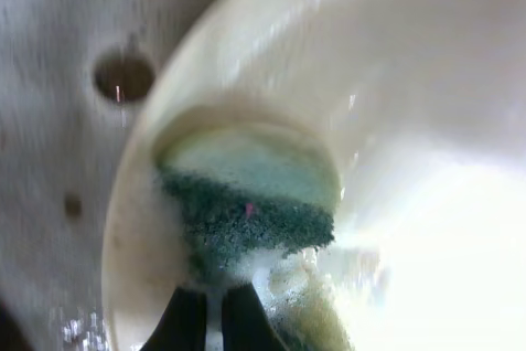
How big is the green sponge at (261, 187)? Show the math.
True size ~ 4.1 cm
Opposite edges: (180, 213), (332, 166)
Size in pixels = sqrt((332 - 180)**2 + (213 - 166)**2) = 159 px
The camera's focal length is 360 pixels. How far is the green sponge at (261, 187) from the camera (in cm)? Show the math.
Depth = focal length * true size / size in pixels = 360 * 4.1 / 159 = 9.3 cm
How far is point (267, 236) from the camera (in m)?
0.088
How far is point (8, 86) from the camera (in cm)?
9.8
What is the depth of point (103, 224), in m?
0.103
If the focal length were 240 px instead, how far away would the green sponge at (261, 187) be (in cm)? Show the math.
Depth = focal length * true size / size in pixels = 240 * 4.1 / 159 = 6.2 cm
